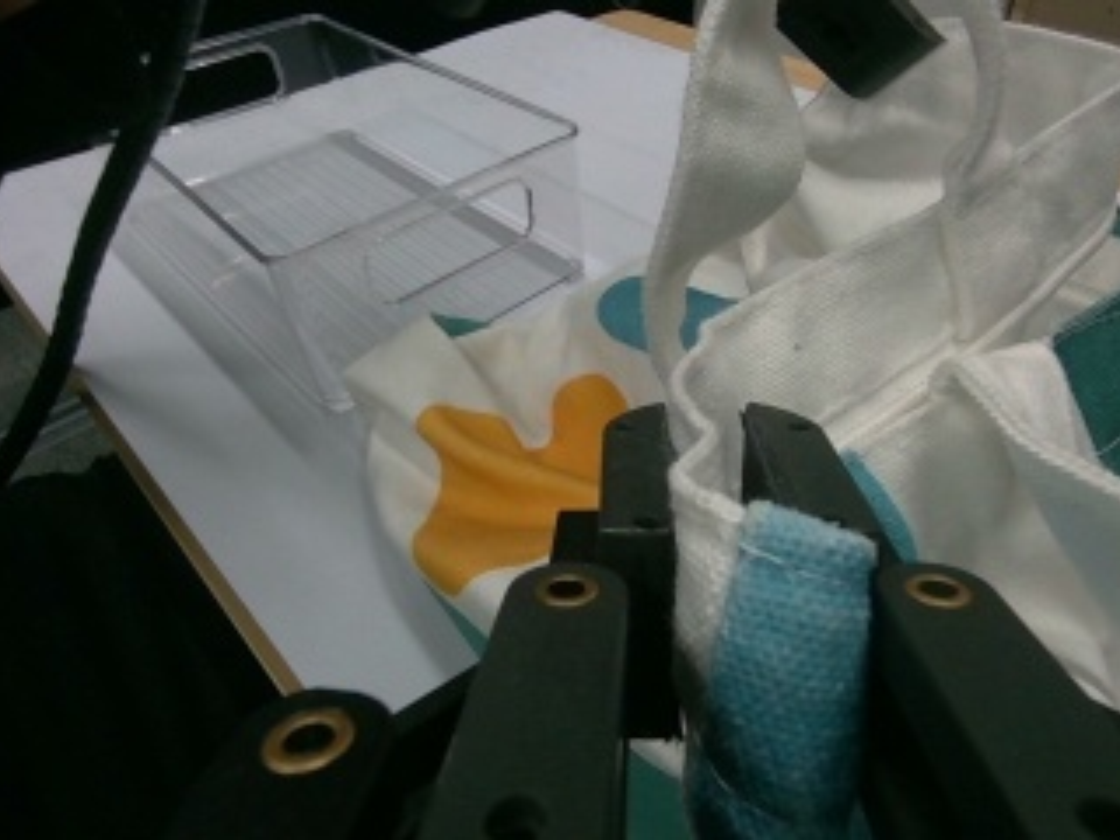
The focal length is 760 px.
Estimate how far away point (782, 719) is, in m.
0.070
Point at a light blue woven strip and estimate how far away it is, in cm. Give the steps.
Location: (792, 659)
Opposite edges: (707, 669), (864, 673)
Apparent size = sqrt((864 - 707)^2 + (673 - 669)^2) = 157 px
Real size: about 1.5 cm
Depth = focal length * real size / apparent size = 760 * 1.5 / 157 = 7.3 cm
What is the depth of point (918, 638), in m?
0.064
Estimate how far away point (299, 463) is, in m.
0.307
